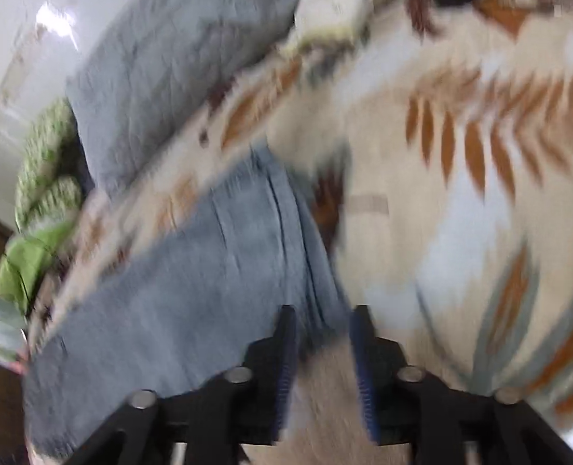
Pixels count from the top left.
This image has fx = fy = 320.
**Question:** How far is pixel column 275, row 22 from where the picture was taken?
**Answer:** 0.419 metres

**Question:** Which object, pixel column 373, row 456 or pixel column 393, row 15, has more distance to the camera?
**Answer:** pixel column 393, row 15

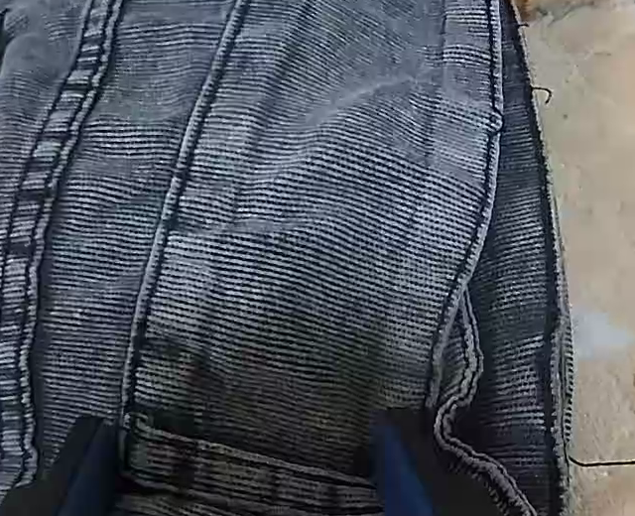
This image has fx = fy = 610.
**Question:** How far is pixel column 413, row 437 from where the picture was taken?
**Answer:** 0.107 metres

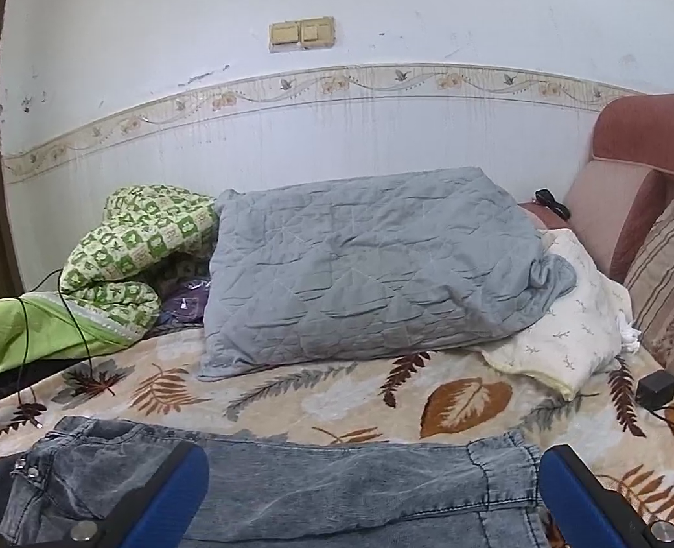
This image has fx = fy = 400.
**Question:** How far is pixel column 142, row 174 from where the picture was taken?
**Answer:** 1.065 metres

